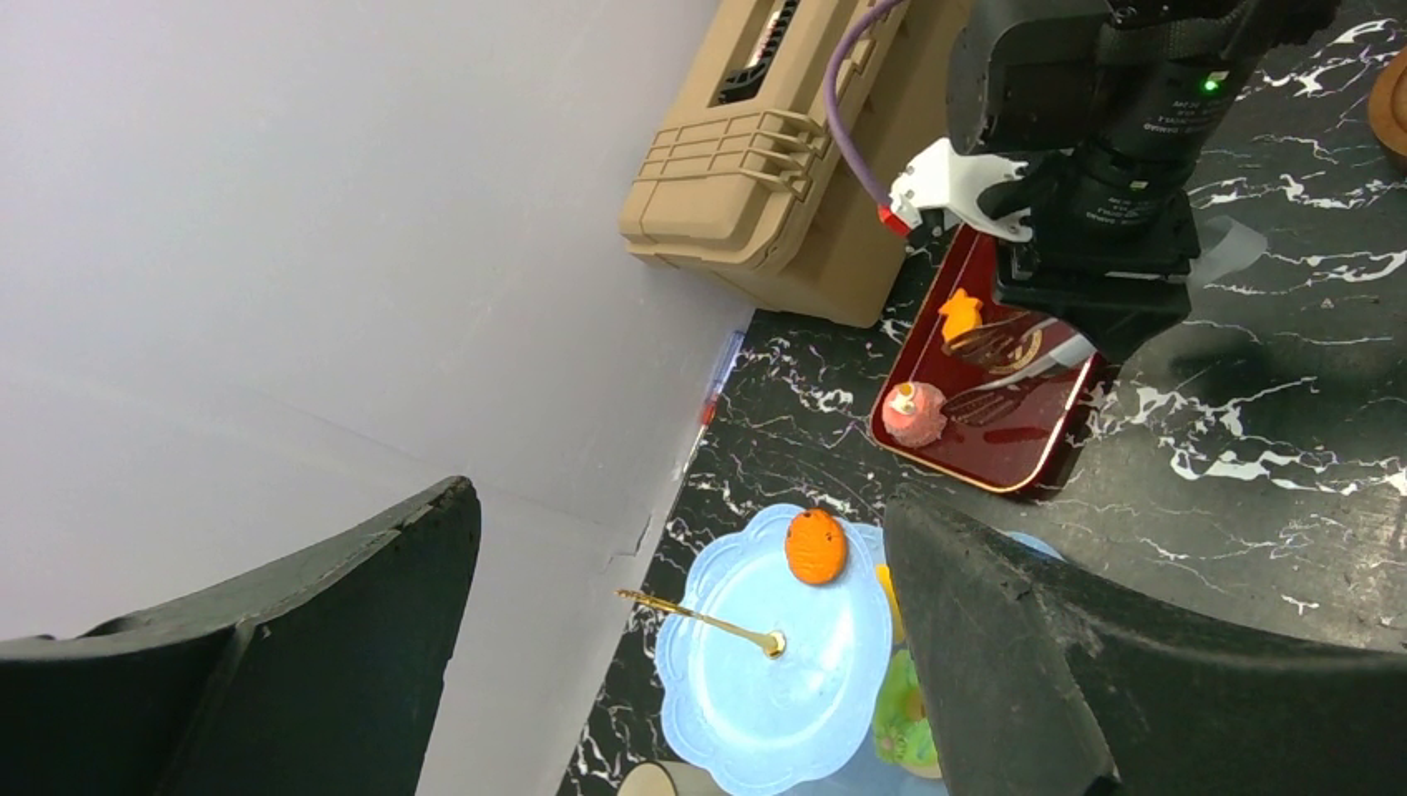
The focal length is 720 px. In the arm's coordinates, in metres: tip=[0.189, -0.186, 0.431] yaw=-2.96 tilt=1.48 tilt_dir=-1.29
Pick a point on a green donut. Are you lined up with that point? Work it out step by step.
Green donut: at (906, 747)
Where the gripper would land if lowered straight down: (1234, 713)
Error right in the image ≈ -0.131 m
Error up in the image ≈ -0.017 m
Image right, in the arm's axes = (cos(yaw), sin(yaw)) = (cos(-2.96), sin(-2.96)) = (-0.984, -0.181)
Image up, in the arm's axes = (-sin(yaw), cos(yaw)) = (0.181, -0.984)
Move = error right * image right + error up * image up = -0.131 * (-0.984, -0.181) + (-0.017) * (0.181, -0.984) = (0.126, 0.040) m
Goal = tip + move = (0.189, -0.186) + (0.126, 0.040) = (0.315, -0.146) m
Distance to move = sqrt(0.126^2 + 0.040^2) = 0.132 m
Lined up (within 0.02 m)? 0.132 >= 0.02, so no
